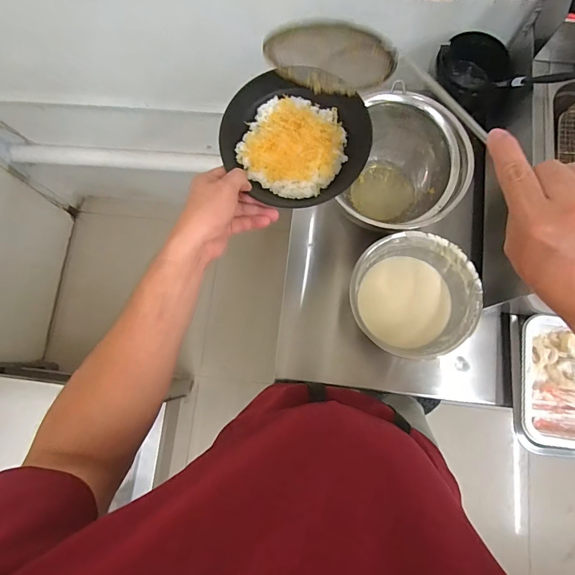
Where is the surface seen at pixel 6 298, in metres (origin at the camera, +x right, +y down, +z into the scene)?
(-0.916, 0.035, 1.253)

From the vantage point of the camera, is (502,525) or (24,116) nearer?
(24,116)

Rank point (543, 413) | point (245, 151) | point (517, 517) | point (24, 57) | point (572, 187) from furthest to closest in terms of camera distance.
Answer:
1. point (517, 517)
2. point (24, 57)
3. point (543, 413)
4. point (245, 151)
5. point (572, 187)

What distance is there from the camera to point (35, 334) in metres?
1.370

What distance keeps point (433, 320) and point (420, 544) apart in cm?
41.4

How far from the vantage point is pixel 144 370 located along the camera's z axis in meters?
0.380

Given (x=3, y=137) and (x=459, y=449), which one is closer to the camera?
(x=3, y=137)

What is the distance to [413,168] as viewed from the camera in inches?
25.59

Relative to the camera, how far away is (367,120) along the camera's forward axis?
1.491 feet

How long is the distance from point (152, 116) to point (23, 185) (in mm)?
490

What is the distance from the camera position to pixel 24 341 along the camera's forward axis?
133.2cm

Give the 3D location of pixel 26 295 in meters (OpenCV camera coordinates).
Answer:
(-0.897, 0.026, 1.324)

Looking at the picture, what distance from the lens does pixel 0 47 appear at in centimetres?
89.0

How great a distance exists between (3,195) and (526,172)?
1.367 metres

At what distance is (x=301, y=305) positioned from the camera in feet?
3.479

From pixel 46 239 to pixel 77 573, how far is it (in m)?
1.399

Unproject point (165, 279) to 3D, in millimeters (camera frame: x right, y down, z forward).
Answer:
(-124, -8, 392)

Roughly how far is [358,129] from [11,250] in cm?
124.2

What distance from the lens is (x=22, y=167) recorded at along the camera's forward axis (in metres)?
1.175

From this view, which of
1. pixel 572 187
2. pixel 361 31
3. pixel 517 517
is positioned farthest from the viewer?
pixel 517 517

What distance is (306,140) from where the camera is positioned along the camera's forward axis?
47.9cm

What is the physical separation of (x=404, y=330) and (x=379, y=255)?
0.427 feet

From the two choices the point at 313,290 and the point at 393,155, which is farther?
the point at 313,290
